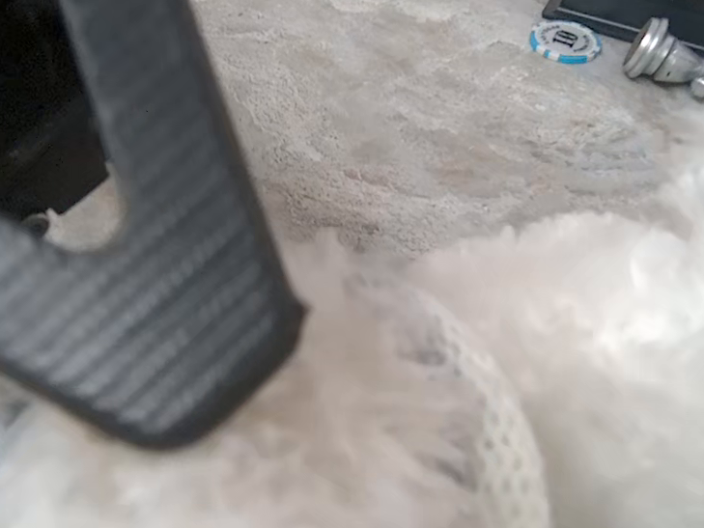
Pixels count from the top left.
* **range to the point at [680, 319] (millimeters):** 108
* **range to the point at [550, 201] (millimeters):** 310
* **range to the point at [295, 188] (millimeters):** 304
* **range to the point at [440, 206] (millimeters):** 302
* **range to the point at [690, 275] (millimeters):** 111
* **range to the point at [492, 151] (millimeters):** 332
